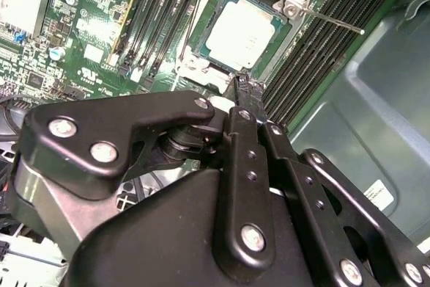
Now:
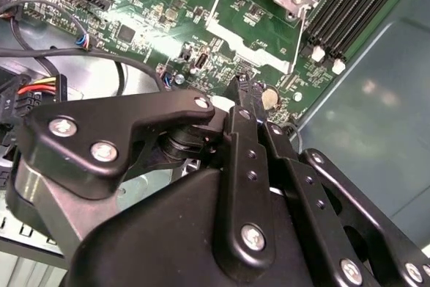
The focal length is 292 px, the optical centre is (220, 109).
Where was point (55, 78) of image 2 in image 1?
hidden
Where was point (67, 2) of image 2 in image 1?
[49, 94]
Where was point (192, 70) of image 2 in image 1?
hidden
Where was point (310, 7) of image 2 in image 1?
hidden
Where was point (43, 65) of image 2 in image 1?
hidden
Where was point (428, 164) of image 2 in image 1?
hidden
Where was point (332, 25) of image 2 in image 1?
[274, 104]
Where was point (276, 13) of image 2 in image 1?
hidden
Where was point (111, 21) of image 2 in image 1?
hidden
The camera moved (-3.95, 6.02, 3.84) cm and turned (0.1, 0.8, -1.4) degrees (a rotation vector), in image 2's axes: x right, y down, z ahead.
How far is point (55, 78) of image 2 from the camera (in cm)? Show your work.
Match in image 1: hidden, so can't triangulate
Depth by eye: about 20.2 cm
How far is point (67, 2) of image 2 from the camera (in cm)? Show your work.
Match in image 1: (49, 94)
Lens distortion: small
Without the rotation = (49, 94) rotated by (-0.1, -0.8, 1.4) degrees = (44, 90)
Parallax in y = 90 - 2 = 88 px
Pixels from centre = 90 - 109 = -19 px
Depth = (focal length * move down - pixels from centre * move ahead) / parallax = (292 * 6.02 - (-19) * 3.84) / 88 = (1757.84 - (-72.96)) / 88 = 1830.8 / 88 = 20.8 cm
